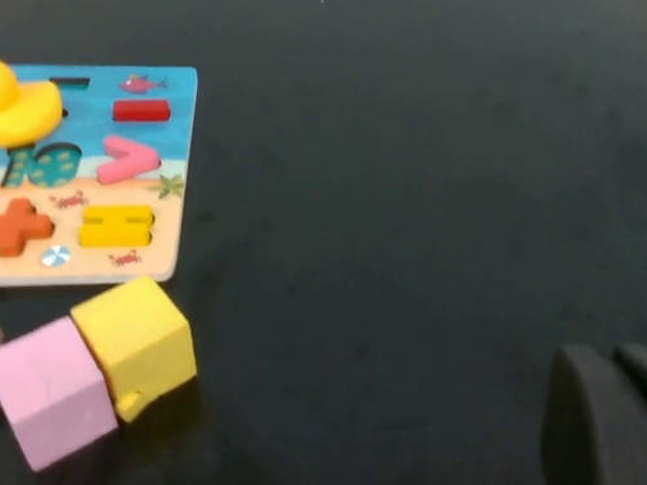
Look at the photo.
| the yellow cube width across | 36 millimeters |
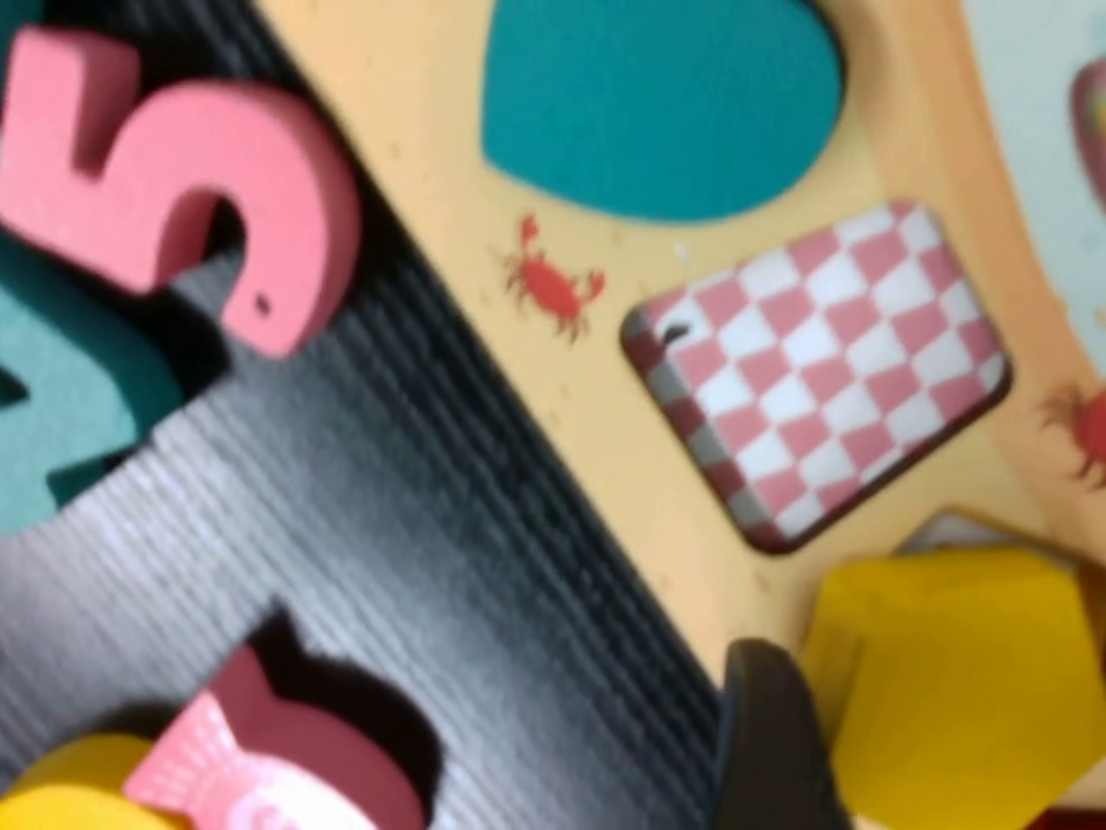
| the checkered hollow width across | 34 millimeters |
